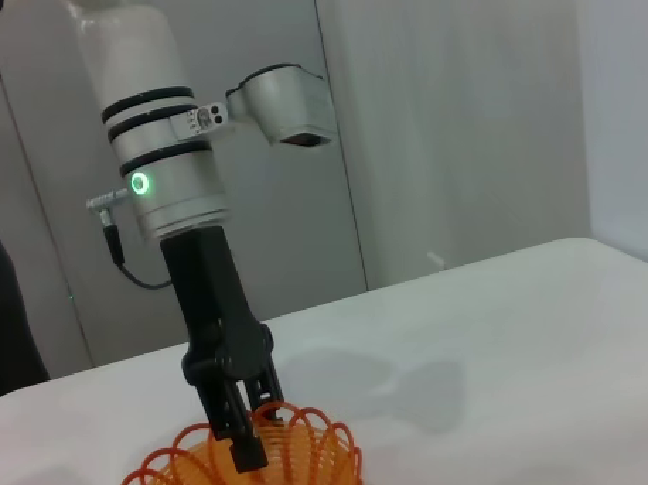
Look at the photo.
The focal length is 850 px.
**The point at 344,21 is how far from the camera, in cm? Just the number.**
173

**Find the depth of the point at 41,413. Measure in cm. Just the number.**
70

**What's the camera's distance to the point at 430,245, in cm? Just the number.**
162

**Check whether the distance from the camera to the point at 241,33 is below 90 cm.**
no

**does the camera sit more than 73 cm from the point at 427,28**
yes

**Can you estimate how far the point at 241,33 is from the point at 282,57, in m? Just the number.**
0.10

